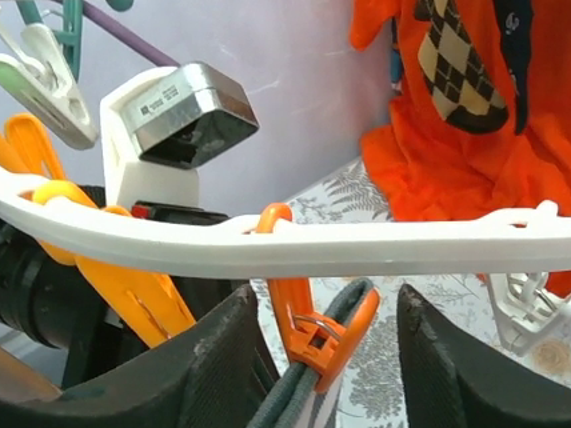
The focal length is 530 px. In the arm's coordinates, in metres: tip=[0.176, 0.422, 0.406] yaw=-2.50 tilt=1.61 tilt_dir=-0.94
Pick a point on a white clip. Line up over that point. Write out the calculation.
White clip: at (40, 83)
Where the gripper would land: (331, 311)
Error right in the picture ≈ -0.109 m
Error up in the picture ≈ 0.095 m
Picture right, in the arm's axes = (cos(yaw), sin(yaw)) = (cos(-2.50), sin(-2.50)) = (-0.801, -0.598)
Picture up, in the arm's axes = (-sin(yaw), cos(yaw)) = (0.598, -0.801)
Move = error right × picture right + error up × picture up = -0.109 × (-0.801, -0.598) + 0.095 × (0.598, -0.801) = (0.144, -0.011) m
New position = tip + move = (0.176, 0.422) + (0.144, -0.011) = (0.320, 0.411) m
Length of the move = √(0.144² + (-0.011)²) = 0.144 m
Lined up before the move (within 0.02 m)? 0.144 ≥ 0.02, so no
